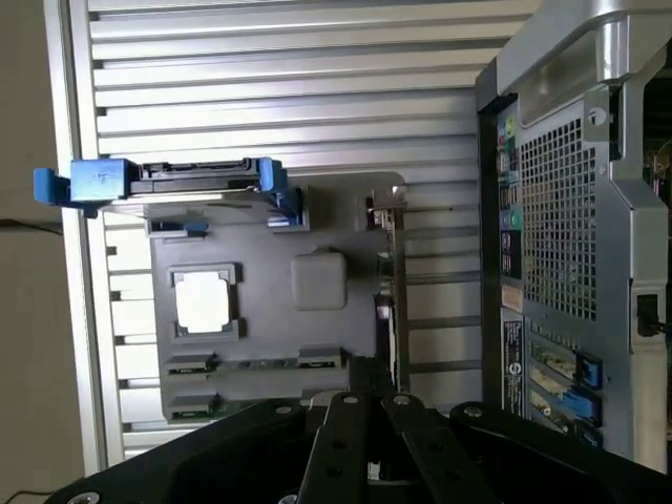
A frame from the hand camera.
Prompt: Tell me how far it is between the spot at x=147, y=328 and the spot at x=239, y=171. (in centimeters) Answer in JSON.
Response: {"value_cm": 22.7}

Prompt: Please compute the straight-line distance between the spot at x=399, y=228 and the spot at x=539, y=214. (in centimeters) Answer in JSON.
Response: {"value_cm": 9.6}

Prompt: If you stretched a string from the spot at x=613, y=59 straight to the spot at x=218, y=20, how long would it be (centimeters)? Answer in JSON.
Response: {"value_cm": 31.1}

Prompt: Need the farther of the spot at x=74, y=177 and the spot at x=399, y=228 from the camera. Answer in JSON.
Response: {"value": "spot at x=399, y=228"}

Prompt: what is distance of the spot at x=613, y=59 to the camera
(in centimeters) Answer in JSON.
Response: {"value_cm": 19.4}

